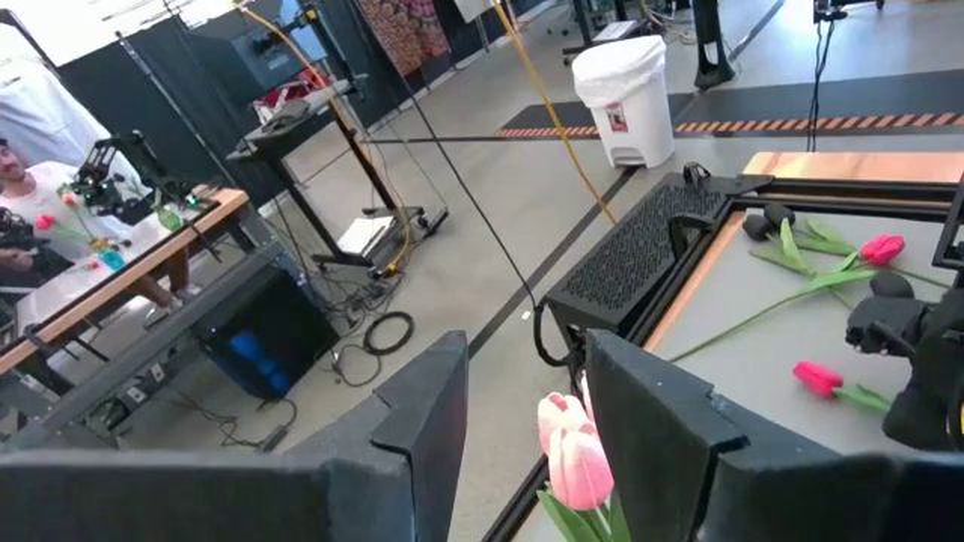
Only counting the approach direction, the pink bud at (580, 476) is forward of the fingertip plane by 10 centimetres.
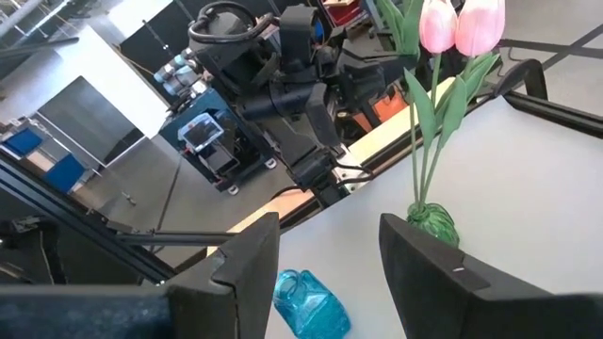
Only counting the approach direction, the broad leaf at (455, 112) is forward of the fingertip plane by 18 centimetres.
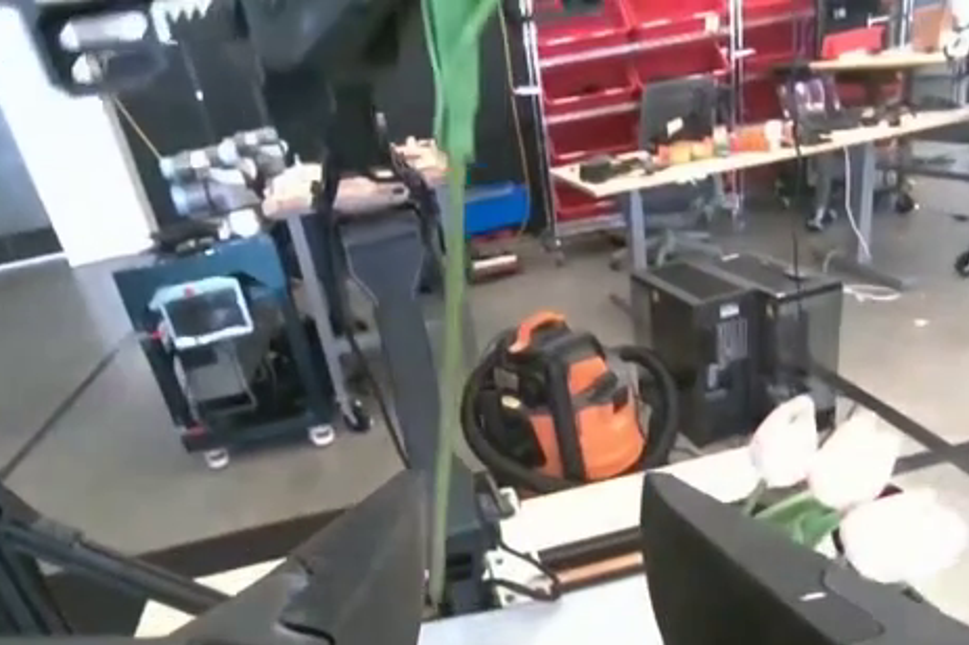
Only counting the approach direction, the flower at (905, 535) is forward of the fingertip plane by 15 centimetres.
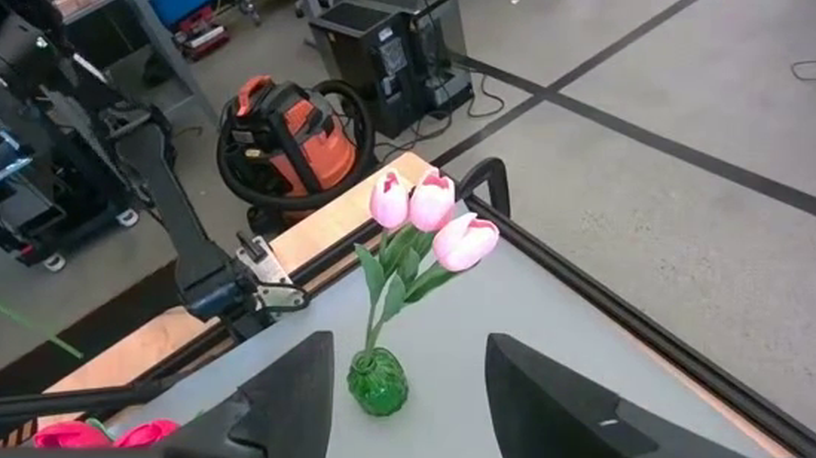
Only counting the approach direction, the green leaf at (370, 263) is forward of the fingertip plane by 28 centimetres.
